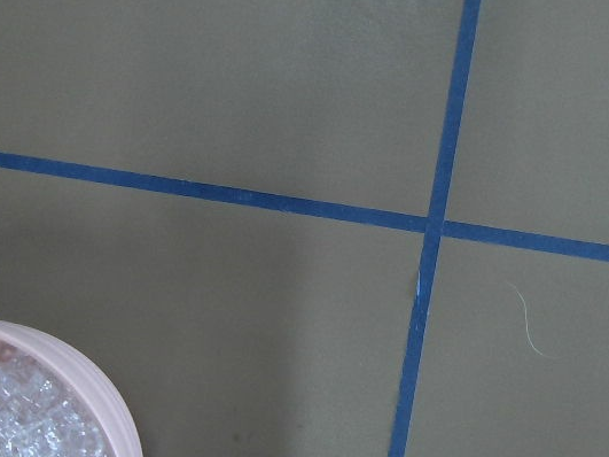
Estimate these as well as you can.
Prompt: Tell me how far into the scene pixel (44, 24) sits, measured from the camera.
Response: Maybe 34.8 centimetres.

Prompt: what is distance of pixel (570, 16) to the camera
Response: Somewhere near 33.2 centimetres.

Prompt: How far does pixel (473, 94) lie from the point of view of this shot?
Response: It's about 33.4 centimetres away.

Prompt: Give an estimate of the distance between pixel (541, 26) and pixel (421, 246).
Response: That's roughly 15.5 centimetres.

